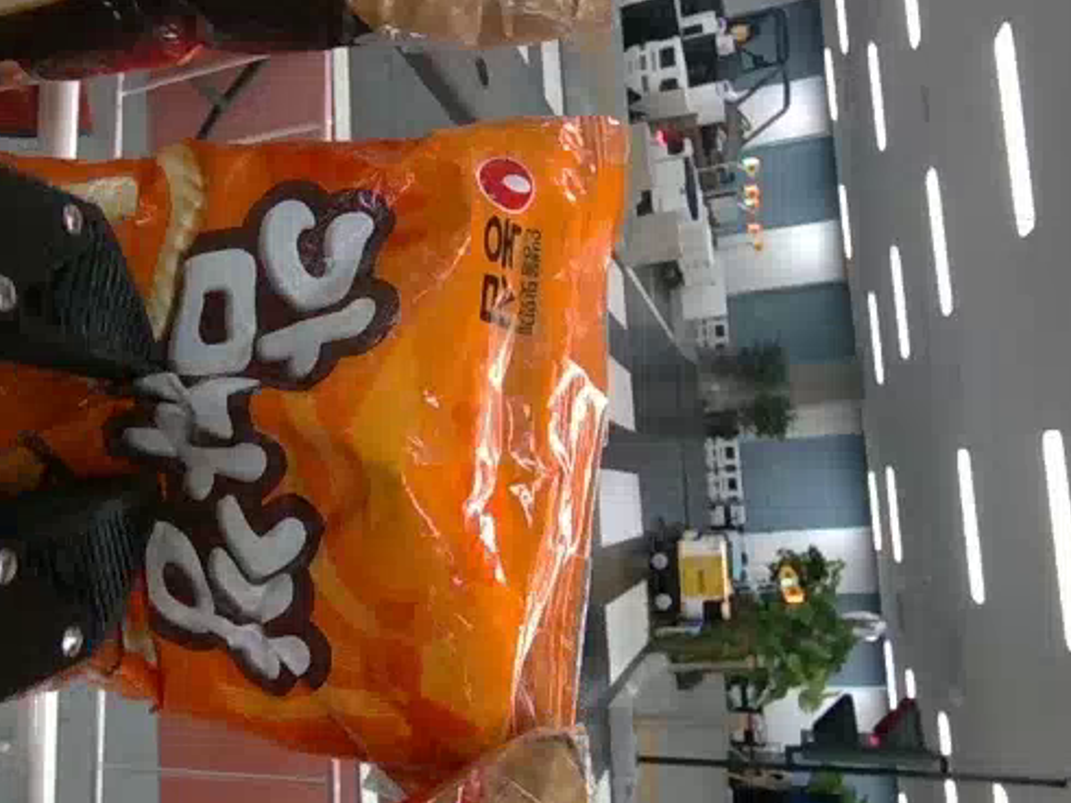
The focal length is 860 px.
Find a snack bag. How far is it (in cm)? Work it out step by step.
Position in the image: (371, 420)
Opposite edges: (146, 695), (192, 143)
Apparent size = √((192 - 146)² + (695 - 143)²) = 554 px
Actual size ≈ 10.5 cm
Distance from the camera = focal length · actual size / apparent size = 860 · 10.5 / 554 = 16.3 cm
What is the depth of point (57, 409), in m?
0.159
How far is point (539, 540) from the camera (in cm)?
16.7
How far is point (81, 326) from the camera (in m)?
0.140
